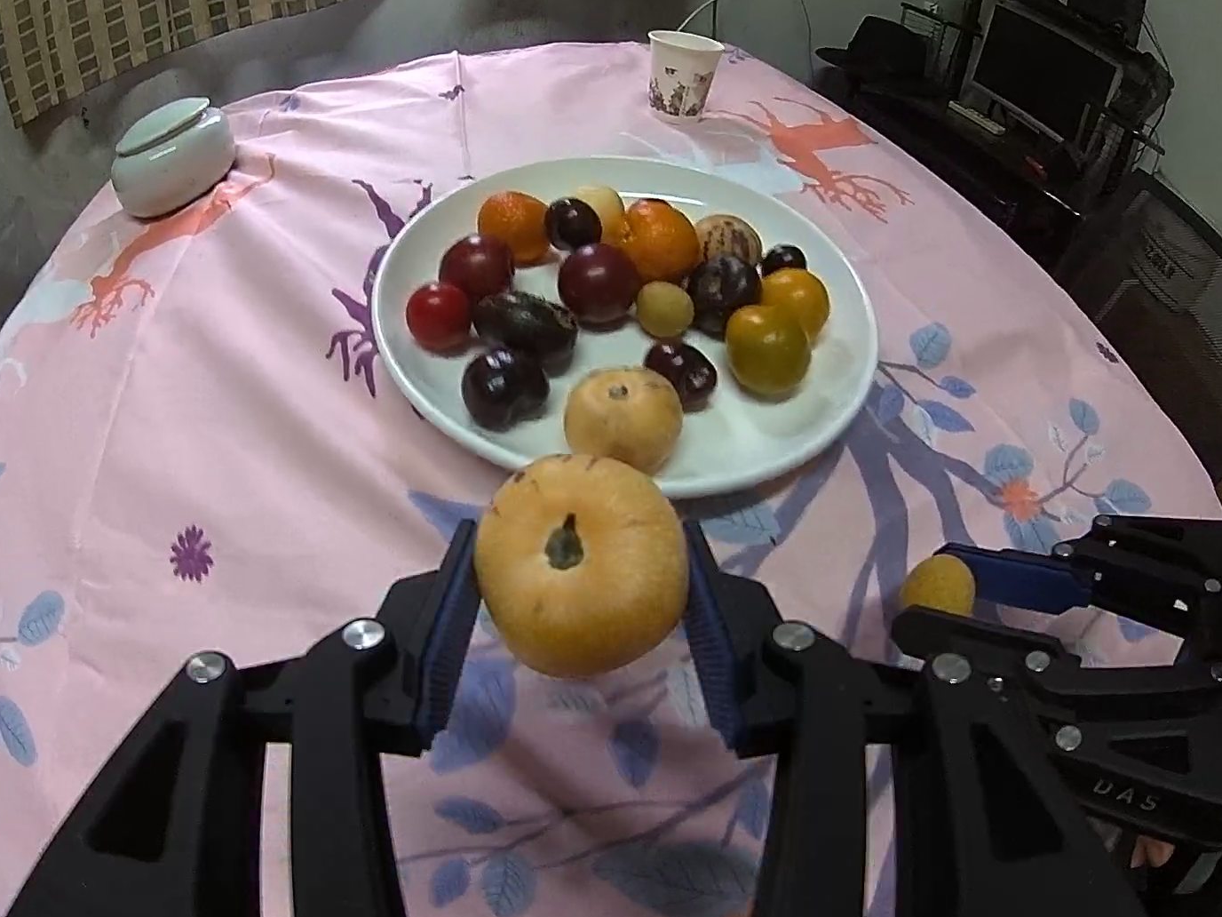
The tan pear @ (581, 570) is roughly four centimetres across.
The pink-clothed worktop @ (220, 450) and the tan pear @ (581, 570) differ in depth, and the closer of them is the tan pear.
